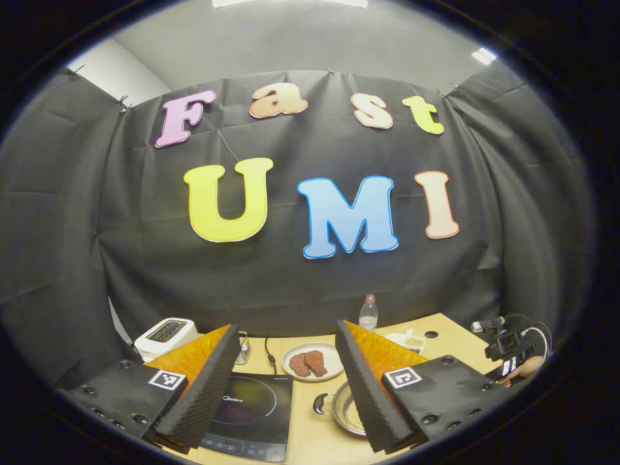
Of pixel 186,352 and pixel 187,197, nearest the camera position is pixel 186,352.
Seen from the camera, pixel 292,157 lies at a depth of 75.1 centimetres.
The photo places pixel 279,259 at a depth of 73.4 centimetres.
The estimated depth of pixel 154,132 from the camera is 69.9 centimetres.
